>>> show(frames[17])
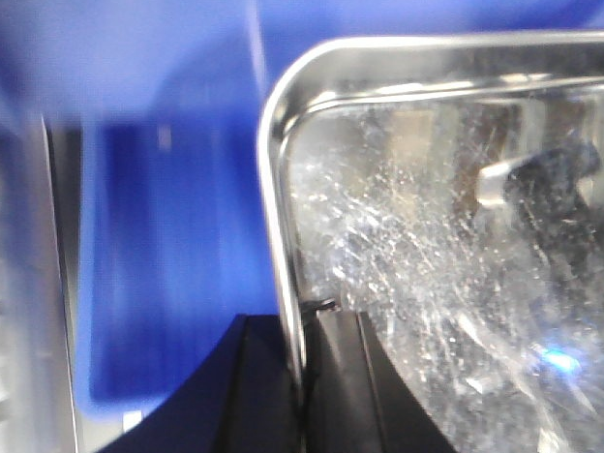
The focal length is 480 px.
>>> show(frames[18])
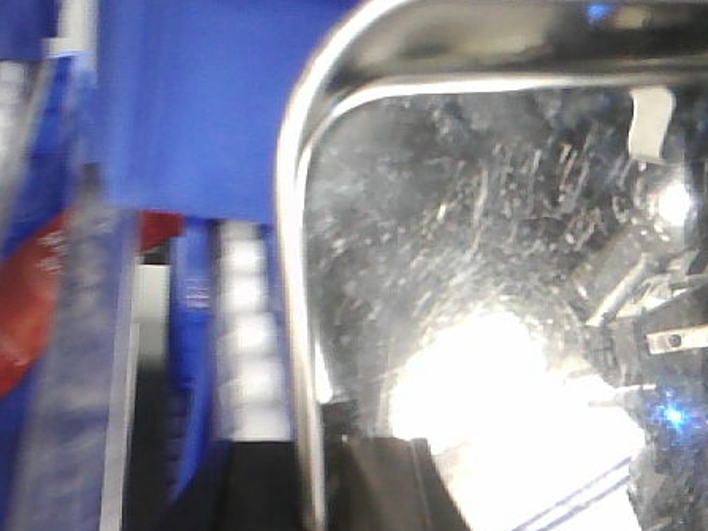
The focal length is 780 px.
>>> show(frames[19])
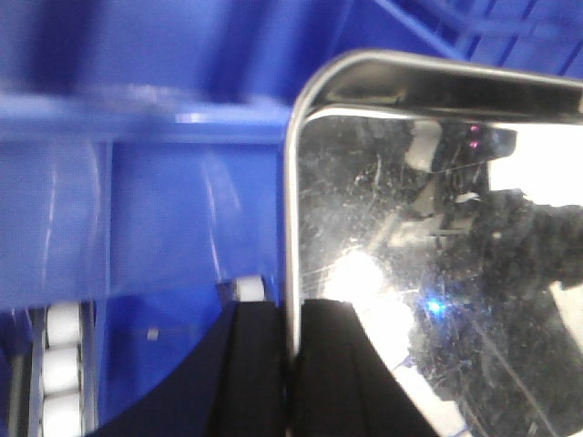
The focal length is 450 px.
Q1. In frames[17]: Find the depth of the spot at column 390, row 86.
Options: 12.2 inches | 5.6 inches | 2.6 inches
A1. 5.6 inches

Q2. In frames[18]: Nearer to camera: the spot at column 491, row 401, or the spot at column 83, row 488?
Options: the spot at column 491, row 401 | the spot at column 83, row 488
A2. the spot at column 491, row 401

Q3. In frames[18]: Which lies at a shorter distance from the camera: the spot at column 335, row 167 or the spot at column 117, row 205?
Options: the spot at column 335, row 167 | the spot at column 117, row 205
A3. the spot at column 335, row 167

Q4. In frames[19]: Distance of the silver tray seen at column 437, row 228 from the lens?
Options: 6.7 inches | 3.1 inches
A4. 6.7 inches

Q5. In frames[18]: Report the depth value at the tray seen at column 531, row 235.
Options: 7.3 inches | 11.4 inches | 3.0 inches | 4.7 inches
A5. 7.3 inches

